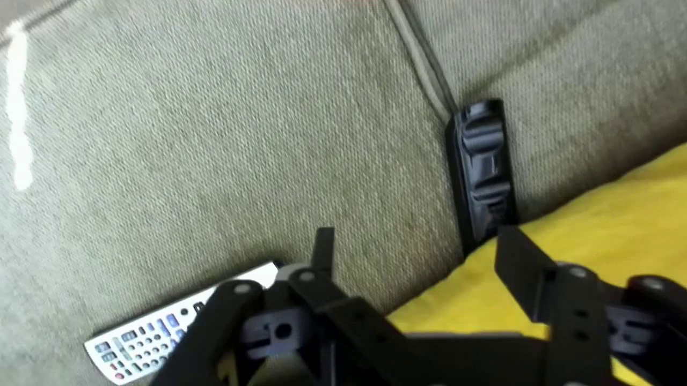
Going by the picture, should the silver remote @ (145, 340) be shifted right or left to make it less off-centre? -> right
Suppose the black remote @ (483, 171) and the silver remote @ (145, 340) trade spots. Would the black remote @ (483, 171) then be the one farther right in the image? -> no
